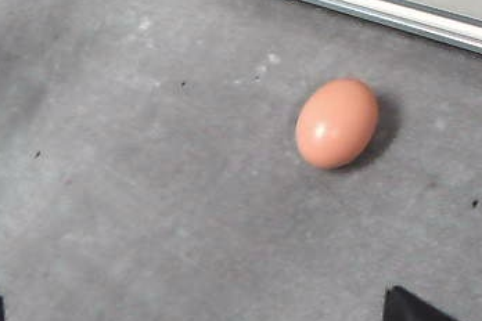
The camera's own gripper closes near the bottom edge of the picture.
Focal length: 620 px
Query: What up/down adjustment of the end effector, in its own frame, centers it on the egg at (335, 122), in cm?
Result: You'd move 3.8cm down.
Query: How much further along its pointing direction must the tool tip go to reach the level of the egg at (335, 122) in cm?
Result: 23.5cm ahead.
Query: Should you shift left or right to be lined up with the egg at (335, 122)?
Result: Hmm, right.
